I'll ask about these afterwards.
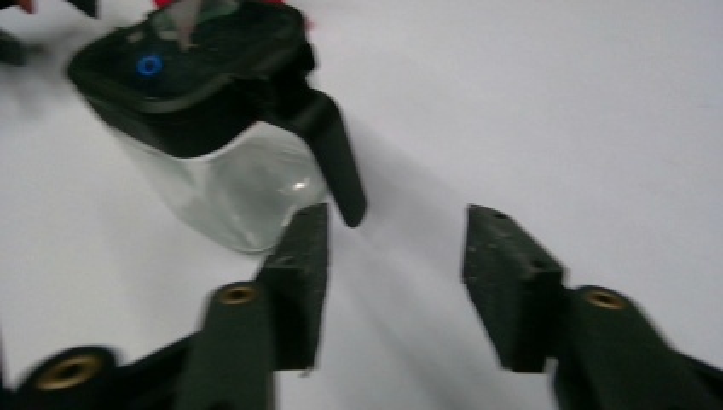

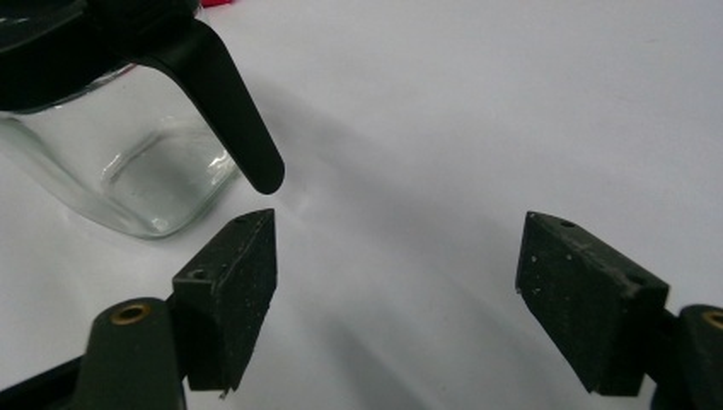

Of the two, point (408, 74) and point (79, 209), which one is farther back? point (408, 74)
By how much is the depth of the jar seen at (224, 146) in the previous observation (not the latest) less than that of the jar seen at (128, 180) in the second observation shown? 49mm
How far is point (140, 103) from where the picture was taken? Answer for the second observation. about 213mm
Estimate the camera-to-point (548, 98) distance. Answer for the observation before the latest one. about 226mm
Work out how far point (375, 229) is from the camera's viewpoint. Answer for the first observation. about 181mm
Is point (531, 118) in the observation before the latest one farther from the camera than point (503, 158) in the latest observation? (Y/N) Y
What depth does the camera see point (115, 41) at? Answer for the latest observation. about 95mm
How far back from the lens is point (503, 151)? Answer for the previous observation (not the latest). about 203mm
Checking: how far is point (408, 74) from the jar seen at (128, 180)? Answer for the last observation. about 151mm
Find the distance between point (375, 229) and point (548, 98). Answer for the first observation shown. about 140mm
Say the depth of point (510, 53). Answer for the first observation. about 259mm
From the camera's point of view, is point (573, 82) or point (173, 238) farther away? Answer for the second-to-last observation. point (573, 82)
